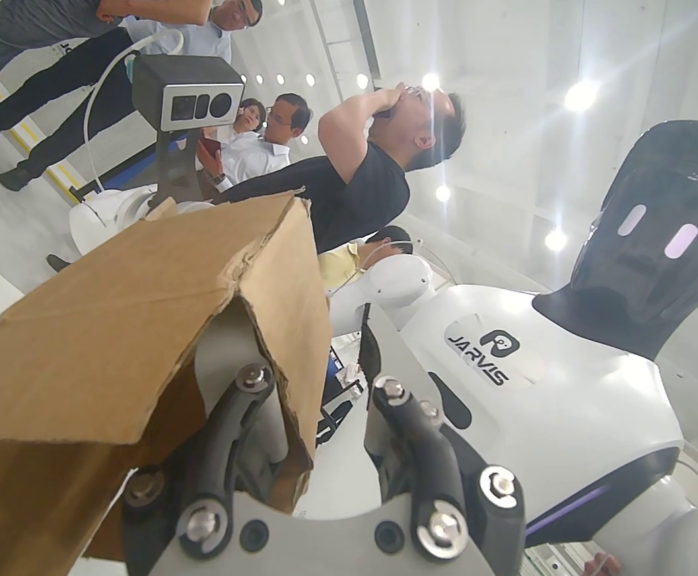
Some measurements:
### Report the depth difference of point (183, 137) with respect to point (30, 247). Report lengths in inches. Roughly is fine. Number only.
-50

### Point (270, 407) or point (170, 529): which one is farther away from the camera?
point (270, 407)

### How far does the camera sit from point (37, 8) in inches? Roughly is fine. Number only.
40

